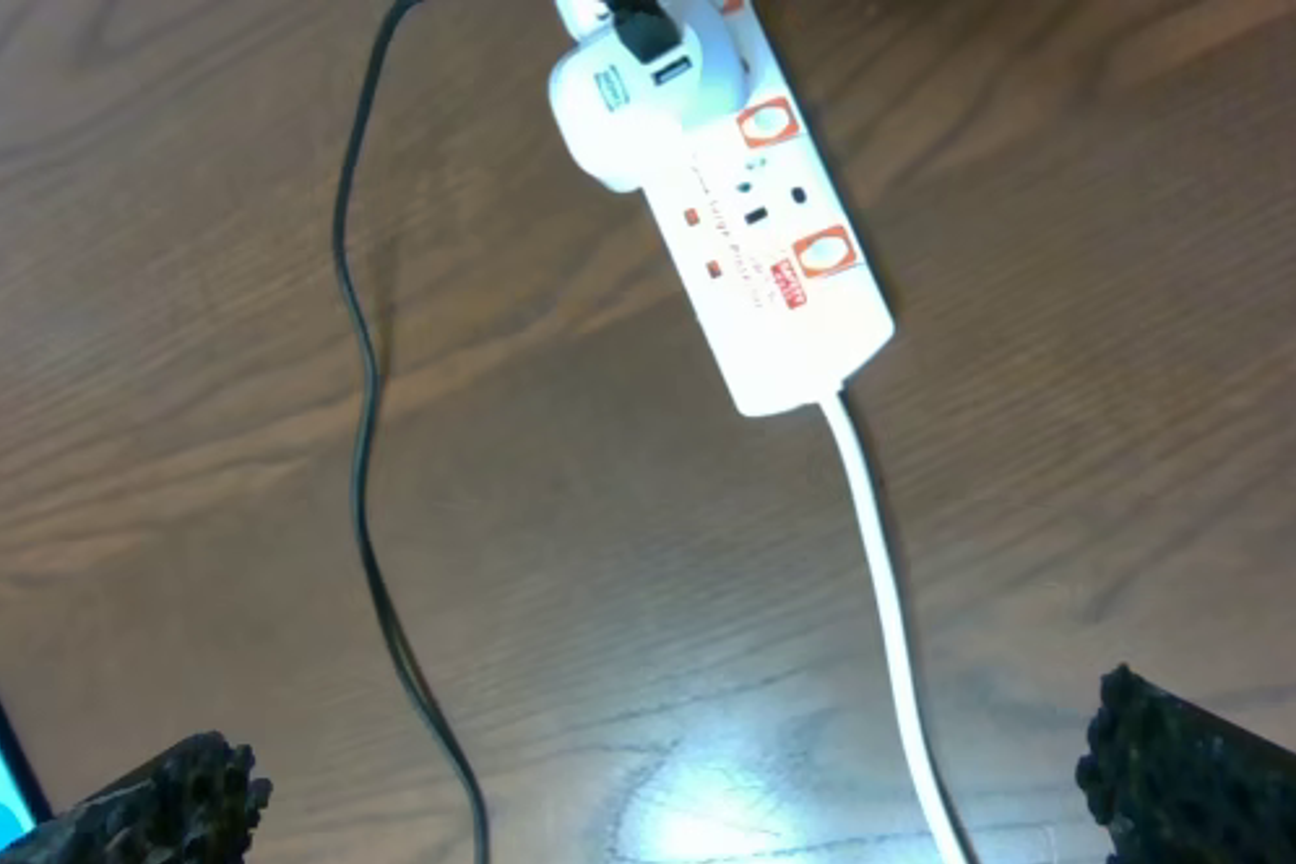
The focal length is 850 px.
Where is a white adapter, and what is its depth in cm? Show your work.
Pixel: (683, 128)
Edges: (652, 60), (816, 402)
Span in the image = sqrt((816 - 652)^2 + (402 - 60)^2) = 379 px
True span: about 13.4 cm
Distance from the camera = focal length * true span / span in the image = 850 * 13.4 / 379 = 30.1 cm
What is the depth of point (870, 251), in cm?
33.0
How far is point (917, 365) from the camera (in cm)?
32.6
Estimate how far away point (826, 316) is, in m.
0.31
